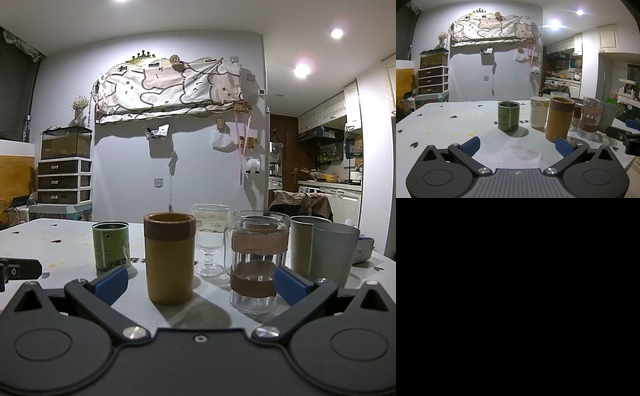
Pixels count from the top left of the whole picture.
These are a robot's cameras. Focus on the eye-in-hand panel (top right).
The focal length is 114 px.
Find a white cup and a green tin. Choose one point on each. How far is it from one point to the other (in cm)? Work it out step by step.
White cup: pixel (539, 112), depth ~ 36.6 cm
Green tin: pixel (508, 116), depth ~ 34.3 cm
Offset across the image ~ 9.8 cm
Depth offset = 36.6 - 34.3 = 2.3 cm
Distance = sqrt(offset across the image**2 + depth offset**2) = sqrt(9.8**2 + 2.3**2) = 10.1 cm
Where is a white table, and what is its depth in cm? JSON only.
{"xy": [449, 122], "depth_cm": 39.0}
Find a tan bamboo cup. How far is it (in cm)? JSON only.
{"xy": [560, 121], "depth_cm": 28.5}
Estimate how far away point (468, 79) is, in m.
1.180
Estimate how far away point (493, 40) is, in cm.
106.4
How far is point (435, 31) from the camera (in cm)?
85.0
